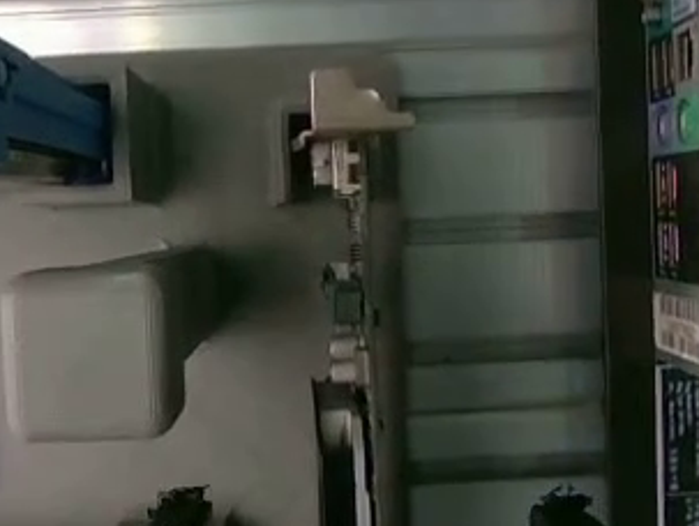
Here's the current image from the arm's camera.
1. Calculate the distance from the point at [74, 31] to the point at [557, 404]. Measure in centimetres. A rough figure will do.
~20 centimetres
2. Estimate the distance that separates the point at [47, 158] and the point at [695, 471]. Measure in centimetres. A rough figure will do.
~22 centimetres
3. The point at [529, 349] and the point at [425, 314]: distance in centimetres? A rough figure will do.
~4 centimetres
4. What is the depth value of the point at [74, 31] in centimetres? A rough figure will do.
~29 centimetres
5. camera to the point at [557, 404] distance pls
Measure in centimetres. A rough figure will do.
~30 centimetres
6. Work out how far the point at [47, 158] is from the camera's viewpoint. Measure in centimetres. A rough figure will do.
~21 centimetres
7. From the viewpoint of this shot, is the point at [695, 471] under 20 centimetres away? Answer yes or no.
no
